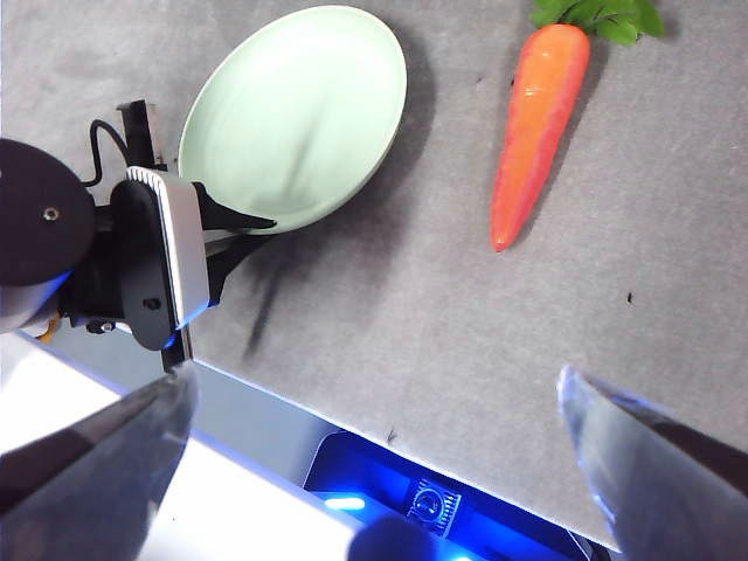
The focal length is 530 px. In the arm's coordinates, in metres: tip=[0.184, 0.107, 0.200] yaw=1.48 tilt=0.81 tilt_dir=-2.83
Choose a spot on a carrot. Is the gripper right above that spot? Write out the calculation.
Carrot: at (537, 130)
Spot straight below the gripper: (507, 435)
Error right in the image ≈ 0.037 m
Error up in the image ≈ 0.171 m
Image right, in the arm's axes = (cos(yaw), sin(yaw)) = (cos(1.48), sin(1.48)) = (0.091, 0.996)
Image up, in the arm's axes = (-sin(yaw), cos(yaw)) = (-0.996, 0.091)
Move = error right × image right + error up × image up = 0.037 × (0.091, 0.996) + 0.171 × (-0.996, 0.091) = (-0.167, 0.052) m
Target = tip + move = (0.184, 0.107) + (-0.167, 0.052) = (0.017, 0.159) m
Length of the move = √((-0.167)² + 0.052²) = 0.175 m
Lined up (within 0.02 m)? 0.175 ≥ 0.02, so no
